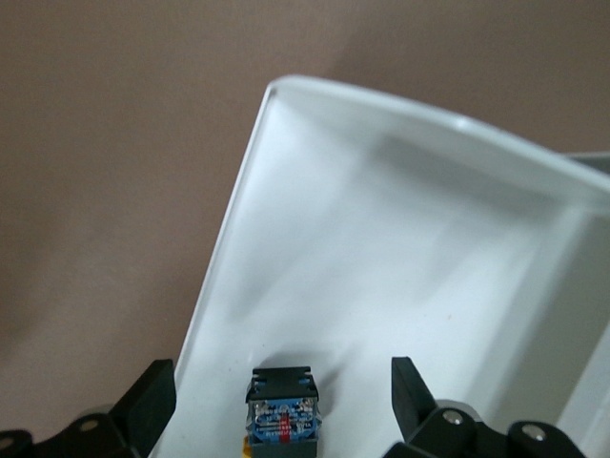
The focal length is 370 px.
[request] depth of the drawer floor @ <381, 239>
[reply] 0.204 meters
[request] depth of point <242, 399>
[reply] 0.217 meters
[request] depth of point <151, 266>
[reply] 0.263 meters
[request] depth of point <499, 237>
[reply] 0.208 meters
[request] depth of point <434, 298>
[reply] 0.214 meters
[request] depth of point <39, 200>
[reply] 0.246 meters
